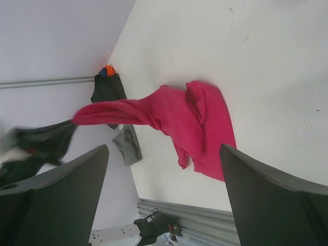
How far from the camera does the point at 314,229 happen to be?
5.8 centimetres

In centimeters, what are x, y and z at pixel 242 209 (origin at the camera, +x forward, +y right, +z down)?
(10.6, 4.1, 4.5)

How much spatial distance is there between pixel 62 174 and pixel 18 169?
14.60 inches

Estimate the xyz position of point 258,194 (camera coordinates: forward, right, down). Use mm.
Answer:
(87, 41, 30)

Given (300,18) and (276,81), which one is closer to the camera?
(300,18)

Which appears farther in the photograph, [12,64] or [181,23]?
[12,64]

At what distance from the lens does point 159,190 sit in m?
0.809

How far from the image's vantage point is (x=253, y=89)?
37.7 cm

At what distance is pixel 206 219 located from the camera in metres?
0.579

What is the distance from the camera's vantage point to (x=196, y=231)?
2.081ft

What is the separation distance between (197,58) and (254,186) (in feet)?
1.443

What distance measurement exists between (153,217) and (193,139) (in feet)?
1.599

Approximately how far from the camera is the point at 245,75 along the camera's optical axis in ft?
1.270

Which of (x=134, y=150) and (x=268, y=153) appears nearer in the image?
(x=268, y=153)

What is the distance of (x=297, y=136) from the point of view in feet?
1.078

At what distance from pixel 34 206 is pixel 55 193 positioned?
1.3 cm

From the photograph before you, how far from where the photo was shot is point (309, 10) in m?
0.283
